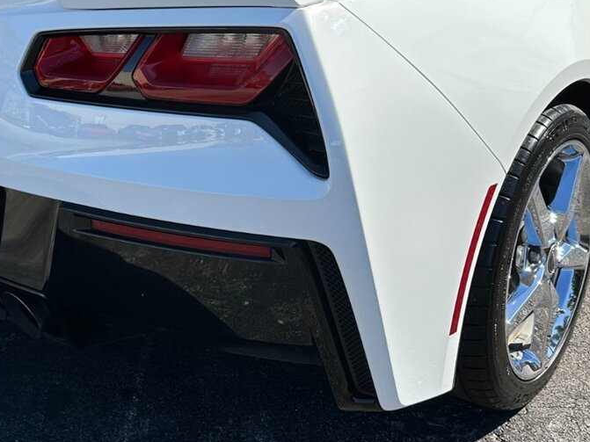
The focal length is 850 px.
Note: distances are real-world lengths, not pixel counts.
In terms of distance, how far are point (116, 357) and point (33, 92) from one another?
105 cm

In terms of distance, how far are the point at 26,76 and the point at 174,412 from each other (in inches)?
38.8

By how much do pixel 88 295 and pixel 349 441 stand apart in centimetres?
77

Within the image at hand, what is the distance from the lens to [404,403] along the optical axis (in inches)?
68.4

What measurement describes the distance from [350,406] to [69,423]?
84 centimetres

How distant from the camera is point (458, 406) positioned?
229 cm

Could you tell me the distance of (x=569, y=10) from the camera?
7.08 ft

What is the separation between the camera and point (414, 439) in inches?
85.4

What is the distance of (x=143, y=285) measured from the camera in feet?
5.67

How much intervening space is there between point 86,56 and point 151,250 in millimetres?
404

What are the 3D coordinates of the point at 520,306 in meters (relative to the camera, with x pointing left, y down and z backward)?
(-0.56, 0.21, -2.14)

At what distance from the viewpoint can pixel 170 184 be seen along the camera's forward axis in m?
1.55

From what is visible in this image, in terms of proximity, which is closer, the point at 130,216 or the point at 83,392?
the point at 130,216

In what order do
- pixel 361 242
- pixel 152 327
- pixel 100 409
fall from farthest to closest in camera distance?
pixel 100 409
pixel 152 327
pixel 361 242

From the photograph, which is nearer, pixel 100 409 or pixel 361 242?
pixel 361 242

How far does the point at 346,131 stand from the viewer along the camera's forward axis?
149 centimetres

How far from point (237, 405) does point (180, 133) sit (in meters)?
0.97

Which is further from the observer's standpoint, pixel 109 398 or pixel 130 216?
pixel 109 398

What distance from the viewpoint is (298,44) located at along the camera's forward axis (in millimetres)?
1476

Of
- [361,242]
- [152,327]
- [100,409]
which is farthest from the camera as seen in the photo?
[100,409]

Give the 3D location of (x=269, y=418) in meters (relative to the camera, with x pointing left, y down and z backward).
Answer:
(0.07, 0.50, -2.24)

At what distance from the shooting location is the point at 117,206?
63.2 inches

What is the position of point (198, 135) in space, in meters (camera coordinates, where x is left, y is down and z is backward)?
(0.18, -0.16, -1.55)
